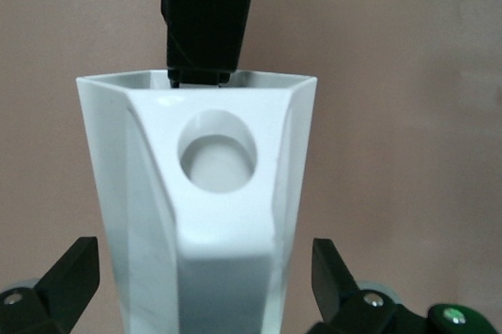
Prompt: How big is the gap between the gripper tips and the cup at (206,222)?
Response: My estimate: 2.3 in.

